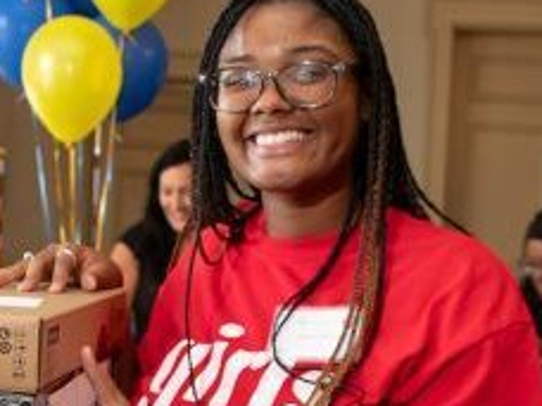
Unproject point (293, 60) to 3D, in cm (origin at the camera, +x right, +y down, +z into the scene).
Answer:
(2, -14, 106)

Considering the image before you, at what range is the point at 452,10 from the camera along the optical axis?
4.95 m

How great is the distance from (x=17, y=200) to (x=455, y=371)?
14.0 ft

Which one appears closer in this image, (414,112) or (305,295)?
(305,295)

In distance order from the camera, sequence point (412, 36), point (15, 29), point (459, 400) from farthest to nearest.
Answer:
1. point (412, 36)
2. point (15, 29)
3. point (459, 400)

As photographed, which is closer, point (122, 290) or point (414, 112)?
point (122, 290)

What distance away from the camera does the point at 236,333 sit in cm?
110

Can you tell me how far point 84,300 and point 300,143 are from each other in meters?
0.26

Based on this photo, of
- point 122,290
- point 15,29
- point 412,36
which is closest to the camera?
point 122,290

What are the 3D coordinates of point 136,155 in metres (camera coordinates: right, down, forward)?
(-0.63, -0.22, 5.07)

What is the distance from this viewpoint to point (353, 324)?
1026 mm

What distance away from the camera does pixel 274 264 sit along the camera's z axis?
1.14m

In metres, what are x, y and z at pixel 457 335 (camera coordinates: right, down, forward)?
(0.16, 0.12, 0.98)

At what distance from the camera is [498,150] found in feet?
16.9

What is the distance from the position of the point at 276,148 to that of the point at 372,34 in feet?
0.47

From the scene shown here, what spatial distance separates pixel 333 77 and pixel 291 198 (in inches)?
5.7

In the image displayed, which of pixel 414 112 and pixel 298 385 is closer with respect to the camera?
pixel 298 385

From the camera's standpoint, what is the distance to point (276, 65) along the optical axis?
107cm

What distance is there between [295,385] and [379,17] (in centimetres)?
408

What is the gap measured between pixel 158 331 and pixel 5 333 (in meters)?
0.42

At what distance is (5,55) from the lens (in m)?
2.41

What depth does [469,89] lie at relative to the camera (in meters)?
5.12

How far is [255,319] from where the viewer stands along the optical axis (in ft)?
3.62
